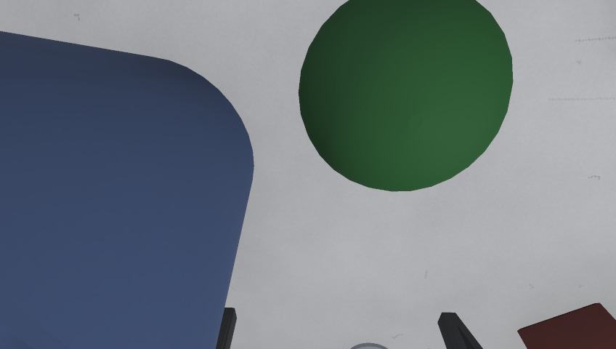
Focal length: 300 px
How big is the sideways gap from the hand to the cup near (115,198), and which way, in mm? No need to be exact.
Answer: Left: 31 millimeters
Which is closer to the hand's fingertips, the spot at (278,107) or the spot at (520,4)?
Answer: The spot at (278,107)
How far off is the ball near (405,90) from the hand's fingertips, in mm? No need to be exact.
Answer: About 96 millimeters
What lateral offset separates the spot at (234,132) from the gripper's fingertips, in mm? No need to be exact.
Answer: Left: 32 millimeters
